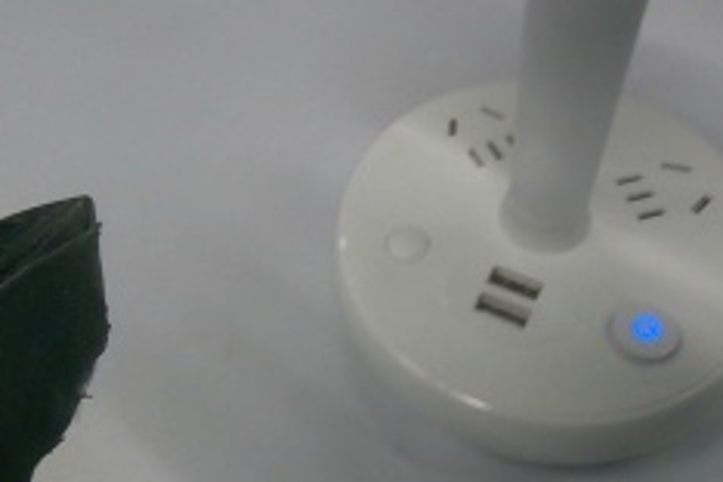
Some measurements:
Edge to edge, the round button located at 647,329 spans 0.6 inches.
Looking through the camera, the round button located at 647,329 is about 6.3 inches away.
